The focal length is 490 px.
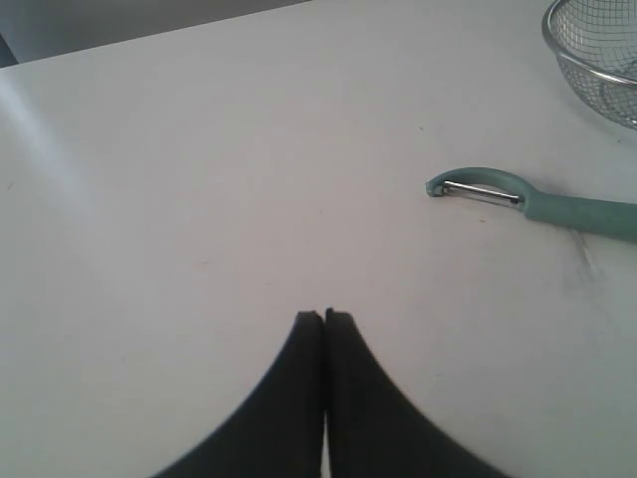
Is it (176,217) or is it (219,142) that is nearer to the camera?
(176,217)

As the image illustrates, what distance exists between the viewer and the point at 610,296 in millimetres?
254

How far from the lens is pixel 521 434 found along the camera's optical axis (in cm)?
21.0

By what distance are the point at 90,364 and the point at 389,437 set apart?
25.0 cm

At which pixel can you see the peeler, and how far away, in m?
(541, 202), 0.297 m

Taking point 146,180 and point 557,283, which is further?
point 146,180

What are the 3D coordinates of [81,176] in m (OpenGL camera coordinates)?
(-0.202, 0.034, -0.424)

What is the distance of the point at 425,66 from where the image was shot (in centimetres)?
47.8

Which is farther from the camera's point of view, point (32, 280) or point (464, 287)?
point (32, 280)

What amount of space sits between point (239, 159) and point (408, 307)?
0.203 metres

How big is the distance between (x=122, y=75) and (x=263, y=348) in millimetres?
449

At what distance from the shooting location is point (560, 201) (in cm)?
29.4

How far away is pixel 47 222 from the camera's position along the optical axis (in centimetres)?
38.0

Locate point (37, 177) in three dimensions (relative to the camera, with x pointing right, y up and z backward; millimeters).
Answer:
(-245, 34, -434)

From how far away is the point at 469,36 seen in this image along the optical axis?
0.510 m

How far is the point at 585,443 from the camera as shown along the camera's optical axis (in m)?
0.203

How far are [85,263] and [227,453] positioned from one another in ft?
1.019

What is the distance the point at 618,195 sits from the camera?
1.005ft
